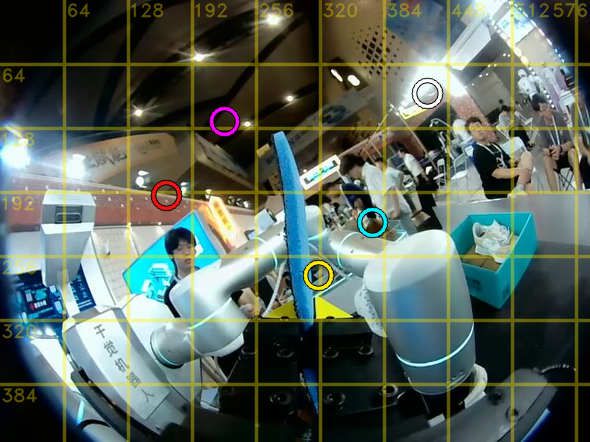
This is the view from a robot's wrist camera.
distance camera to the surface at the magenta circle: 4.5 m
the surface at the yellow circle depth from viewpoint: 1.8 m
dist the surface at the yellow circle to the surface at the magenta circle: 5.0 m
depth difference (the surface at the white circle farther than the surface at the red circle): 0.6 m
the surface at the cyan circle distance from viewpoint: 1.6 m
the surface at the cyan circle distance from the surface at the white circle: 5.4 m
